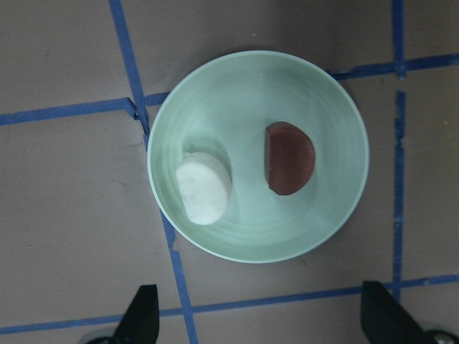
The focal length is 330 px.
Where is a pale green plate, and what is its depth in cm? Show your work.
Pixel: (219, 111)
Edges: (148, 156), (368, 156)
Apparent size = 368 - 148 = 220 px
True size: about 19.6 cm
Distance = focal length * true size / apparent size = 330 * 19.6 / 220 = 29.4 cm
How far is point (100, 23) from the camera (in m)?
0.281
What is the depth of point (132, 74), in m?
0.295
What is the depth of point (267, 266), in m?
0.365
